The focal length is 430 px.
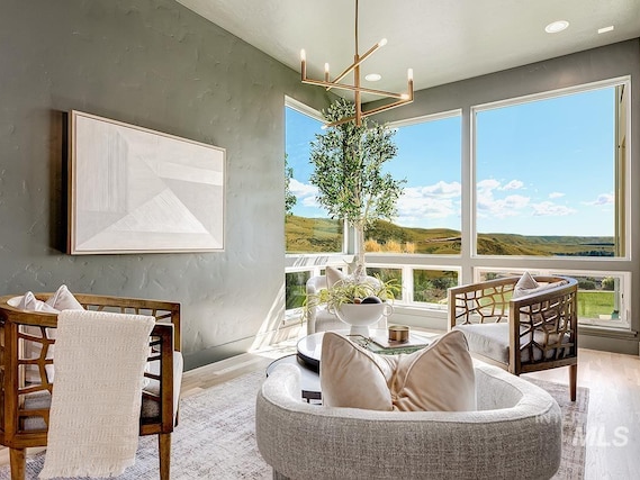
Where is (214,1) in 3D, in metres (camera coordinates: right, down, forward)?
(-0.84, -1.89, 3.37)

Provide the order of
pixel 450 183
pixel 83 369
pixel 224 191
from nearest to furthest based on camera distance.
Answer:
pixel 83 369
pixel 224 191
pixel 450 183

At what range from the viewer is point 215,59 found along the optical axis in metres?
3.72

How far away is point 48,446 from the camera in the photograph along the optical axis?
154 cm

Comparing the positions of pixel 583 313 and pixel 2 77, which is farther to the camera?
pixel 583 313

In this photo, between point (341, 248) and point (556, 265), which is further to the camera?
point (341, 248)

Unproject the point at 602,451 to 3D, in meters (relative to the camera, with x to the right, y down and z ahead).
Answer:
(1.46, 1.09, 2.23)

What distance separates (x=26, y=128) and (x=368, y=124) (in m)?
3.90

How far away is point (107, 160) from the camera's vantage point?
280cm

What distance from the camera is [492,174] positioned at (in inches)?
194

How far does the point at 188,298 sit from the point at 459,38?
3.39m

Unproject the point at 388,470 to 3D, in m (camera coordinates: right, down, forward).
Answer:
(0.15, 0.49, 0.91)

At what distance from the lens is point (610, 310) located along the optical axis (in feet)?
13.9

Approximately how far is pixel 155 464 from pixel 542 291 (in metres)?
2.48

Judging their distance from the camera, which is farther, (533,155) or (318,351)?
(533,155)

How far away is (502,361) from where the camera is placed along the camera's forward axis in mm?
2710

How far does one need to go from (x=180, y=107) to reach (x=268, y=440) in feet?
9.81

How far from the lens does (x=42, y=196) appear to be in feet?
8.30

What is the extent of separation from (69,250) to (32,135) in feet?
2.31

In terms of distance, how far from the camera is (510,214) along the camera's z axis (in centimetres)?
482

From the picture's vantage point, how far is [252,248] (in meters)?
4.15

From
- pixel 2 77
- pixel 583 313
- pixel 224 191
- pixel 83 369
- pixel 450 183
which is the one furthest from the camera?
pixel 450 183

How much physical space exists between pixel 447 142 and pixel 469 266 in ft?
5.07
